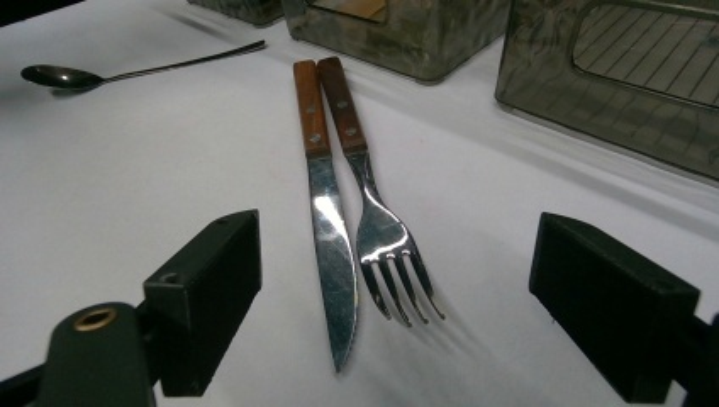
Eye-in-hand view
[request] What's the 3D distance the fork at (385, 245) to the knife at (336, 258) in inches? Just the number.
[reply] 0.8
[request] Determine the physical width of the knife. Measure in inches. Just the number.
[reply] 0.5
